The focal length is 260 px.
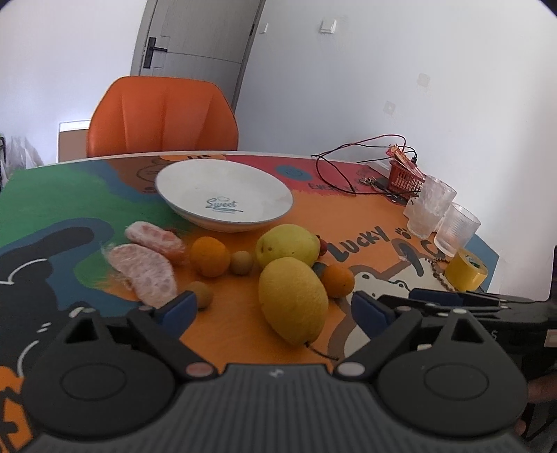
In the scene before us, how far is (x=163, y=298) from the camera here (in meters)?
0.205

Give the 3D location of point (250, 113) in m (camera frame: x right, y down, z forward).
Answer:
(-0.183, -0.883, 1.776)

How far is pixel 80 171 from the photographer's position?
0.375 meters

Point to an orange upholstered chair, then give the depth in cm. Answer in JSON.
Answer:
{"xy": [161, 116], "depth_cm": 70.1}

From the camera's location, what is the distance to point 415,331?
7.8 cm

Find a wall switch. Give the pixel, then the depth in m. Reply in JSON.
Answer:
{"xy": [328, 26], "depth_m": 1.045}

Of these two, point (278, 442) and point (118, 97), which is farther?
point (118, 97)

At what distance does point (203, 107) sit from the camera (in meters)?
0.739

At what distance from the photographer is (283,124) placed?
4.915 ft

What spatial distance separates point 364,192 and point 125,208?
0.549 m

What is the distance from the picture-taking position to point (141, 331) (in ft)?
0.241

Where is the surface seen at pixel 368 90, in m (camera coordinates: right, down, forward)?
(0.422, -0.637, 0.984)

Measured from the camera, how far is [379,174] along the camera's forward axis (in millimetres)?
882

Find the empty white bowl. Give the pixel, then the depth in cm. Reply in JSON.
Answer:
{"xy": [222, 195], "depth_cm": 40.8}

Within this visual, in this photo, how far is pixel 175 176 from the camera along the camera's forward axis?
376mm

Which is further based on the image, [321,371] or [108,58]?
[108,58]

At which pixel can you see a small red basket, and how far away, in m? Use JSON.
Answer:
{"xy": [405, 179], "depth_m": 0.708}

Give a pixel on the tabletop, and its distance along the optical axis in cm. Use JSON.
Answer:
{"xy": [244, 335], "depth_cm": 21.8}

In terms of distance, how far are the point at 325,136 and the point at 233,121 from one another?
2.079 ft

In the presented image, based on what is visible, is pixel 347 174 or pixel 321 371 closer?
pixel 321 371

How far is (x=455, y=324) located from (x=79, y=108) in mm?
2028

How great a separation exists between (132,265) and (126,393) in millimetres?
209
